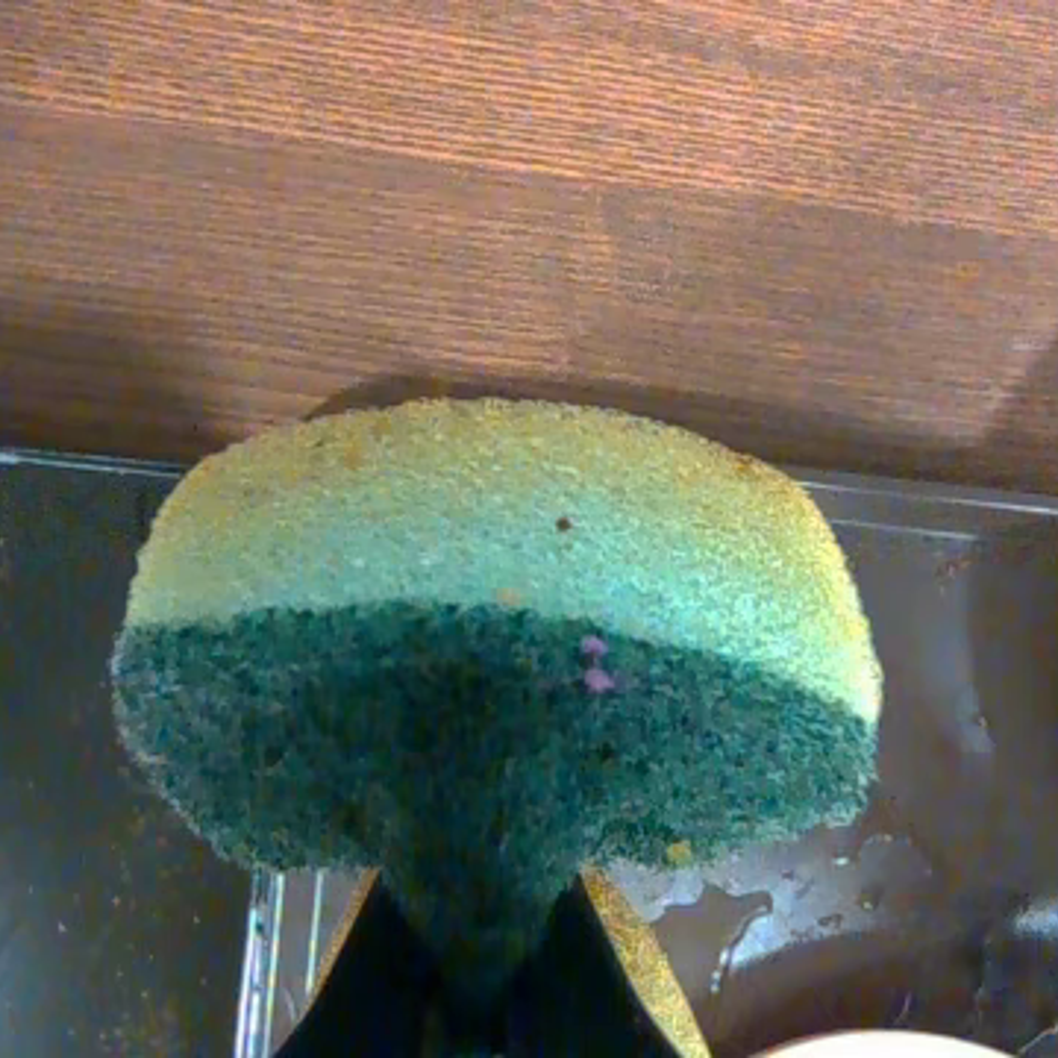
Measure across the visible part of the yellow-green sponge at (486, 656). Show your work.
True span: about 4.1 cm
Endpoints: (367, 412), (589, 866)
Apparent span = sqrt((589 - 367)^2 + (866 - 412)^2) = 505 px
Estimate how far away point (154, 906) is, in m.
0.285
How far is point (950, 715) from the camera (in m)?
0.300
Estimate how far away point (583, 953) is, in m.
0.065
